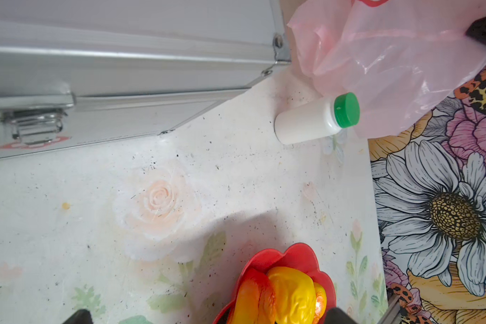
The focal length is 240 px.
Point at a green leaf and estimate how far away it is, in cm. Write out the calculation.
Position in the image: (165, 304)
Edge pixels: (148, 305), (186, 301)
Span in the image = √((186 − 148)² + (305 − 301)²) = 38 px
True span ≈ 4.2 cm
Distance from the camera = focal length × true span / span in the image = 240 × 4.2 / 38 = 26.5 cm
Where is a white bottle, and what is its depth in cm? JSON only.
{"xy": [322, 117], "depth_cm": 31.3}
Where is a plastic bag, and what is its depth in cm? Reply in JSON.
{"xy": [384, 45], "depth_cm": 31.0}
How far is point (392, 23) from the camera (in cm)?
29.6
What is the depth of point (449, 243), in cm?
55.3
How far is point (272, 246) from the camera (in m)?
0.35
